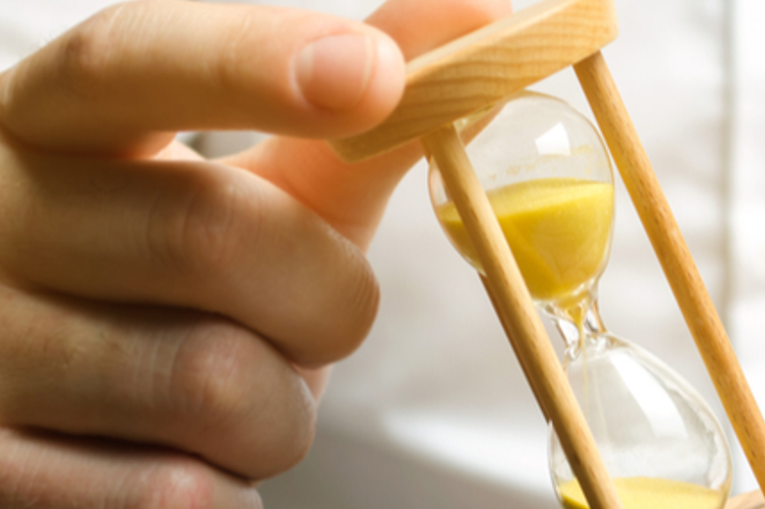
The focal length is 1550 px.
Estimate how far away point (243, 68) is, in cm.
22.6
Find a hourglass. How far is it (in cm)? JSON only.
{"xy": [601, 377], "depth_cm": 26.0}
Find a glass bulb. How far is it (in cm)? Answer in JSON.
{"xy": [597, 361], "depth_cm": 26.0}
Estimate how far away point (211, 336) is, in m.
0.256
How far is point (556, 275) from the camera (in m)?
0.252
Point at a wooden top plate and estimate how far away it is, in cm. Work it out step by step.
Location: (492, 65)
Edge pixels: (338, 150), (610, 0)
Size in pixels = sqrt((610 - 338)^2 + (150 - 0)^2) = 311 px
Actual size ≈ 4.6 cm
Depth = focal length * actual size / size in pixels = 1550 * 4.6 / 311 = 22.9 cm
